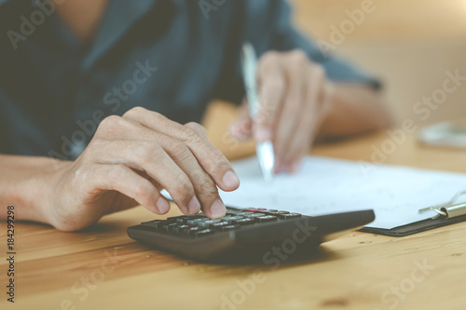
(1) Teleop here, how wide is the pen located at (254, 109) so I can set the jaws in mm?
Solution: 10 millimeters
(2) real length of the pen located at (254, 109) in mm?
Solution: 149 millimeters
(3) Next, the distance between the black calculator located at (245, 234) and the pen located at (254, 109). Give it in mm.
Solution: 398 millimeters
